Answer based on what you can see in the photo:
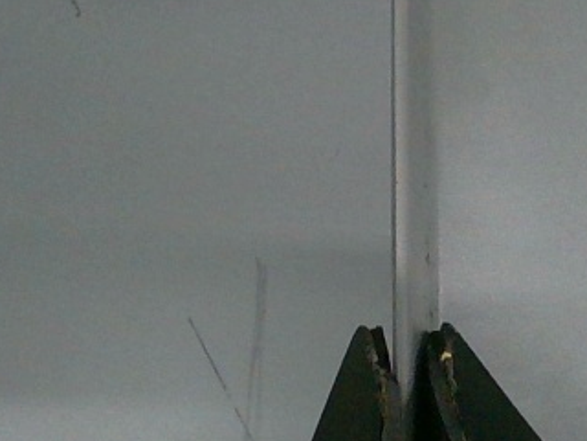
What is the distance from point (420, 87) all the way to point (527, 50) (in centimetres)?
2.2

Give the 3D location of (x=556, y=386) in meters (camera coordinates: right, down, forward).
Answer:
(0.037, 0.023, 0.104)

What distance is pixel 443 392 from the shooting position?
0.08 metres

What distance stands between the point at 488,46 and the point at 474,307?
42 millimetres

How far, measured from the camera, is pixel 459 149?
0.11 m

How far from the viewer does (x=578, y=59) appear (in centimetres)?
11.8

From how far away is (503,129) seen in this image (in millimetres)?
111

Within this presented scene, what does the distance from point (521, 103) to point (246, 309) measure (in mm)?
860

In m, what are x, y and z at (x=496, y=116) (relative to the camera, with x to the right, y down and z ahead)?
(0.031, -0.016, 0.111)

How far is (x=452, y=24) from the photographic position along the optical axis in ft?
0.38

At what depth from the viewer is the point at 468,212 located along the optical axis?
108mm

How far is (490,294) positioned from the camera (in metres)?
0.11

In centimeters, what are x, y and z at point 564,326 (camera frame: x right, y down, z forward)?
(3.9, 1.5, 10.5)

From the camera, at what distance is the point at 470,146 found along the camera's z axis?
11.0cm

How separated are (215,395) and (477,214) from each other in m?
0.85

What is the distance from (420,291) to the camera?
0.10 metres
